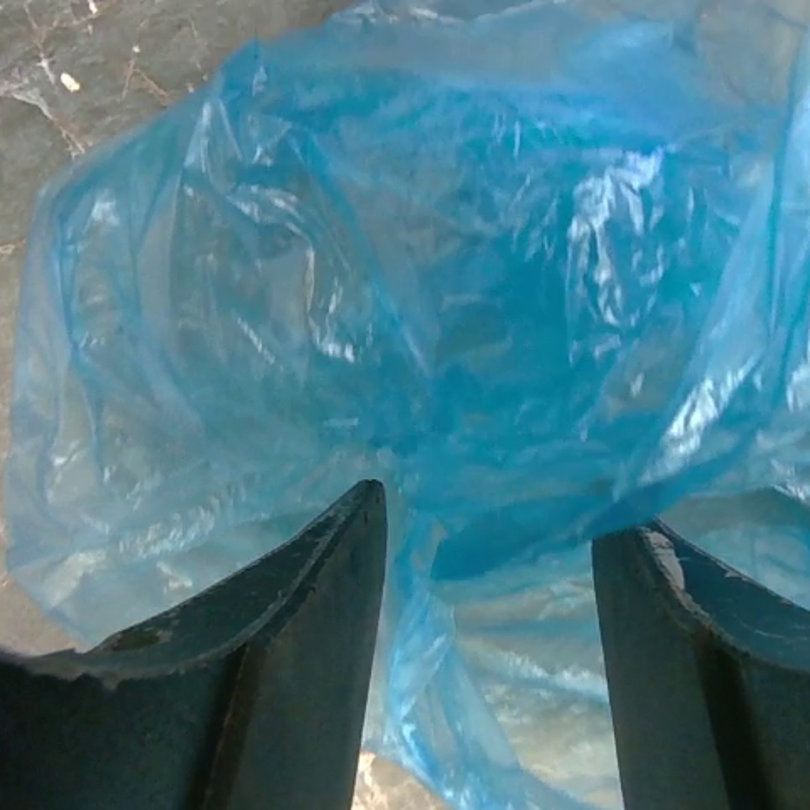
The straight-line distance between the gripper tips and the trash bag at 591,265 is 6.0 centimeters.
